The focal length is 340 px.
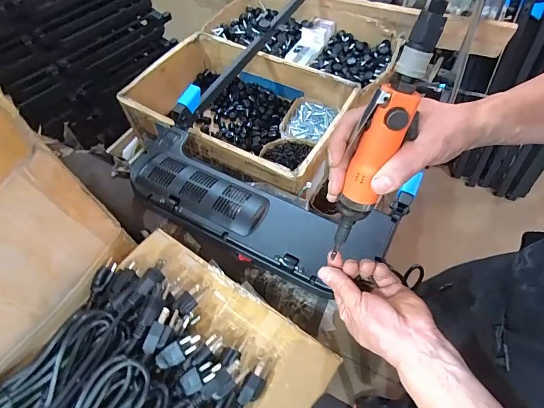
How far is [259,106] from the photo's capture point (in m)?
0.99

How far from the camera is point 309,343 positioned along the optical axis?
1.429 feet

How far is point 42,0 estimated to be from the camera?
1.24m

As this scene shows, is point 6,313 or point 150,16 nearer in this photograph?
point 6,313

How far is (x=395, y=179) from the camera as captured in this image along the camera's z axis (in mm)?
314

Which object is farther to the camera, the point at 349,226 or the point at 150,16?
the point at 150,16

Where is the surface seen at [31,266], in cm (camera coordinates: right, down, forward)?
(-28.9, 7.5, 40.2)

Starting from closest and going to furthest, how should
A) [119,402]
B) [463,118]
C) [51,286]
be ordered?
[463,118]
[119,402]
[51,286]

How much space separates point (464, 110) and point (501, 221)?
155.2 cm

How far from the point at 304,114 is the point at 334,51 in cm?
31.8

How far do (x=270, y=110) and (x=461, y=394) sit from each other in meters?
0.82

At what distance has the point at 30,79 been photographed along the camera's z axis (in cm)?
133.4

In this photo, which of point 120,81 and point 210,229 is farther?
point 120,81

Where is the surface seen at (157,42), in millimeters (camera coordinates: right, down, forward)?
(-559, -789, 1637)

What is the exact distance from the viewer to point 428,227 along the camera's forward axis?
1.57 metres

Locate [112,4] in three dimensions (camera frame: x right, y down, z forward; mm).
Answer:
(-680, -852, 1431)

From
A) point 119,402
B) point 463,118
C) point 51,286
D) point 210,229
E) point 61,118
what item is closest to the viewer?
point 463,118

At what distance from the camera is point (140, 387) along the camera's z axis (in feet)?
1.24

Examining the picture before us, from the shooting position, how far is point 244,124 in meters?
0.98

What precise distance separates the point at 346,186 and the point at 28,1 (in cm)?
146.4

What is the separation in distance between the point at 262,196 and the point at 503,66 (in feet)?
3.54

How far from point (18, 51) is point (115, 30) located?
40.6 cm

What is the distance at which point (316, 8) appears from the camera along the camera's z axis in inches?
43.64
